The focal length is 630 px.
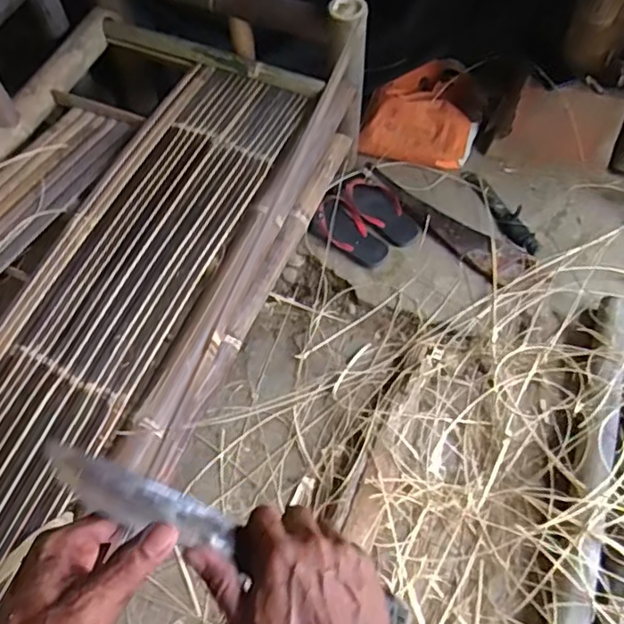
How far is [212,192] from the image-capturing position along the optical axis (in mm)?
1203

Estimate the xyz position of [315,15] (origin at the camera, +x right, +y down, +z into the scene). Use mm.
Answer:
(6, -575, 1222)

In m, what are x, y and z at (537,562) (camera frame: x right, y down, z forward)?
(0.406, 0.450, 1.134)

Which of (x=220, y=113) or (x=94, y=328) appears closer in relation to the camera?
(x=94, y=328)

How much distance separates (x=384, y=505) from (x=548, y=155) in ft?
2.962

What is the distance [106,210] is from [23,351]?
11.90 inches

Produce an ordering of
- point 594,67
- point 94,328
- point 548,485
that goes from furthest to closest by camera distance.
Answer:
point 594,67, point 548,485, point 94,328

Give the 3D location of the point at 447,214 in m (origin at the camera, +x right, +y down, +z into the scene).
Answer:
(0.319, -0.229, 1.477)

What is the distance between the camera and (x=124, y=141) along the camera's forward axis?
1.254 m

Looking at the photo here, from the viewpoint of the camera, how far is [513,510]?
1.240 m

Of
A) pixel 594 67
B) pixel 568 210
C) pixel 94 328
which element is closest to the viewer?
pixel 94 328

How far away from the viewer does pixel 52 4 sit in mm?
1322

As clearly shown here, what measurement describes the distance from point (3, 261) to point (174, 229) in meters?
0.308

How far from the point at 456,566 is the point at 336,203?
817 mm

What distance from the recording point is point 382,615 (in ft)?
1.367

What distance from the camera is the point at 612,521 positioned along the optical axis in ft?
3.715

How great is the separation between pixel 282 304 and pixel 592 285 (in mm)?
691

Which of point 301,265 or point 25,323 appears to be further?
point 301,265

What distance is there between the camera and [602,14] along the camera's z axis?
1.221 m

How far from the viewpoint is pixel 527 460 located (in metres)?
1.275

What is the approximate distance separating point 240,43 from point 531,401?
95.6cm

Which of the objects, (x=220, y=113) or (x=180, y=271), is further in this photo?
(x=220, y=113)

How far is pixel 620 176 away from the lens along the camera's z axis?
4.920 ft
